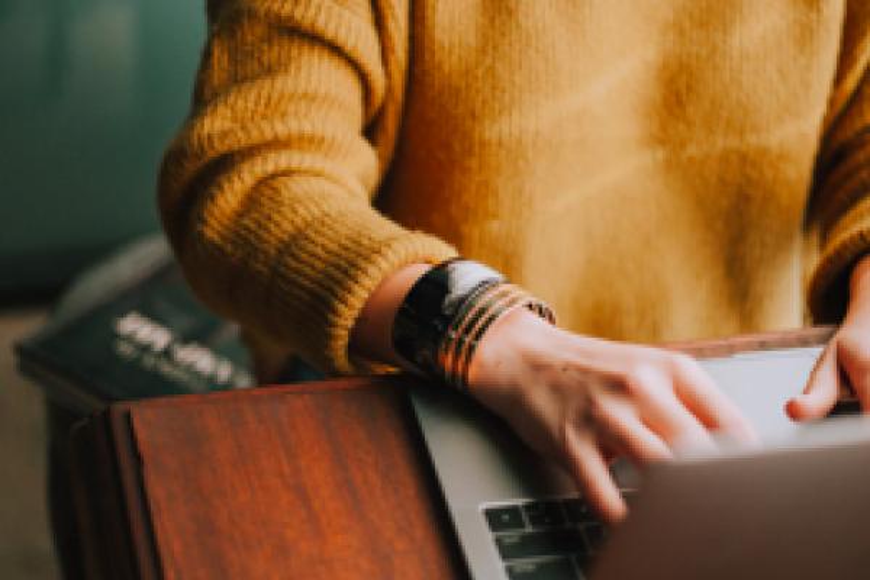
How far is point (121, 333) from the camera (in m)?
1.422
